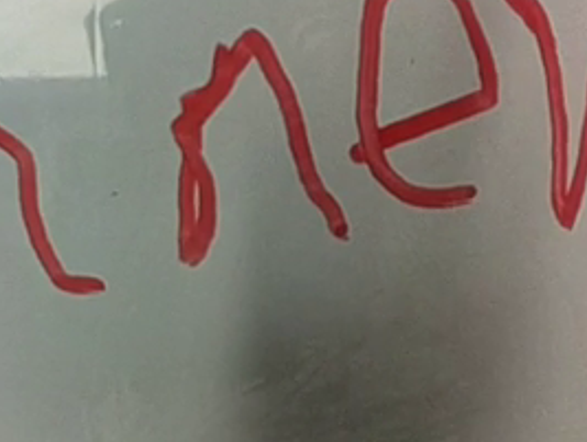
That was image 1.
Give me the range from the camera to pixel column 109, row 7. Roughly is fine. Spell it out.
Ten centimetres.
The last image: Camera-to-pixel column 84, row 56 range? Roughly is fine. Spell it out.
Ten centimetres.
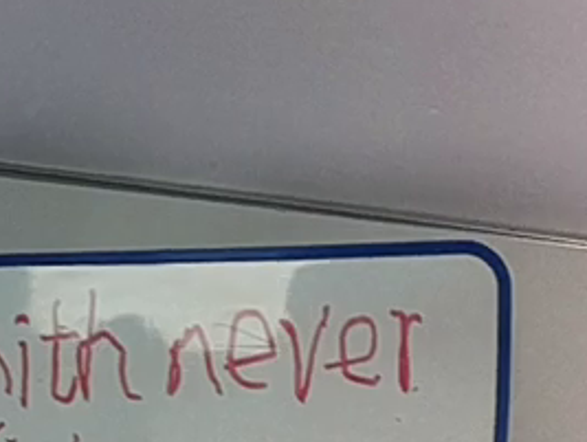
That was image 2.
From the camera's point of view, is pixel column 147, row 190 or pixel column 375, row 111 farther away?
Pixel column 147, row 190.
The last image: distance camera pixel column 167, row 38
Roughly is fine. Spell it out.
Sixty-eight centimetres.
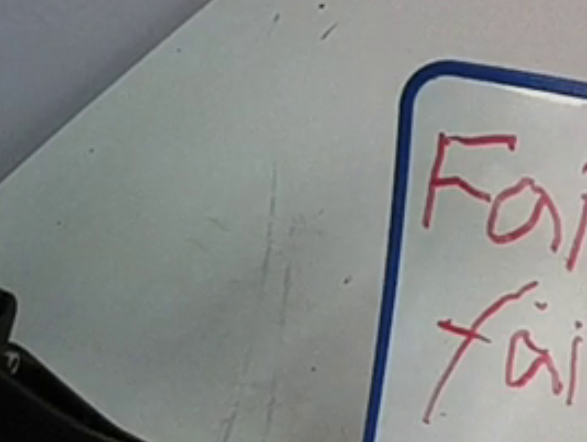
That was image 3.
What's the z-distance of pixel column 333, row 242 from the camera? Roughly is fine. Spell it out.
Fifty-one centimetres.
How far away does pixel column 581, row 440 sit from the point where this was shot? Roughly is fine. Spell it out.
Thirty-one centimetres.
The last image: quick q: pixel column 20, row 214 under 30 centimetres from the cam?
No.
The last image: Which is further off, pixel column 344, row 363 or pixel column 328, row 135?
Pixel column 328, row 135.
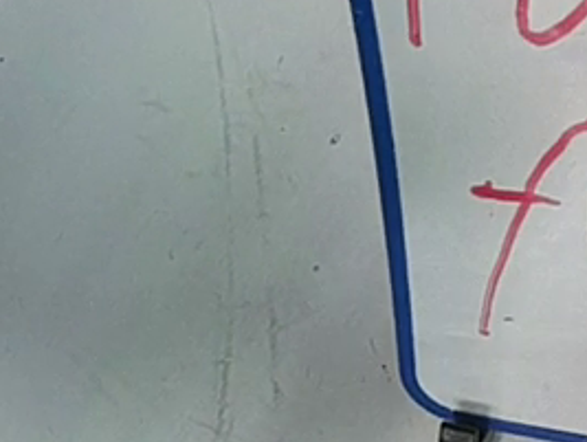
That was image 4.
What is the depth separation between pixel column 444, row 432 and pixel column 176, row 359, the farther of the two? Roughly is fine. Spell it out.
Ten centimetres.
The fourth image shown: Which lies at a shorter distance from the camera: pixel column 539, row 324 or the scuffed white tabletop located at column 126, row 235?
Pixel column 539, row 324.
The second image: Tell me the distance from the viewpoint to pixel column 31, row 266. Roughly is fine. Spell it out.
Thirty-three centimetres.
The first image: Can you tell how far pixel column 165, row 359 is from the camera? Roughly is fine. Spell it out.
Twelve centimetres.
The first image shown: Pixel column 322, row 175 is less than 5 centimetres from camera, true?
No.
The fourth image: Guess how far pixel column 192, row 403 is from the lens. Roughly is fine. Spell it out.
Thirty-four centimetres.
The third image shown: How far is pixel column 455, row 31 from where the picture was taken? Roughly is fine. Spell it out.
Sixty centimetres.
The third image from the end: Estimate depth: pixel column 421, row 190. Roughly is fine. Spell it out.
Sixty-seven centimetres.
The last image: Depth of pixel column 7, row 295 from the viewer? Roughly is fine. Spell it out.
Forty-two centimetres.
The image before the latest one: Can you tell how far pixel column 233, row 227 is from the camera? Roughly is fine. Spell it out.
Fifty-five centimetres.
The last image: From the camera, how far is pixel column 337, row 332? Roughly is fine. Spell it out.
Thirty-three centimetres.
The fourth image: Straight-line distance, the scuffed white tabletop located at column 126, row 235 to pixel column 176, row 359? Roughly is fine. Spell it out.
Eight centimetres.
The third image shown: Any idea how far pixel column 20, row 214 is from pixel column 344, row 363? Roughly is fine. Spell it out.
Thirty-three centimetres.
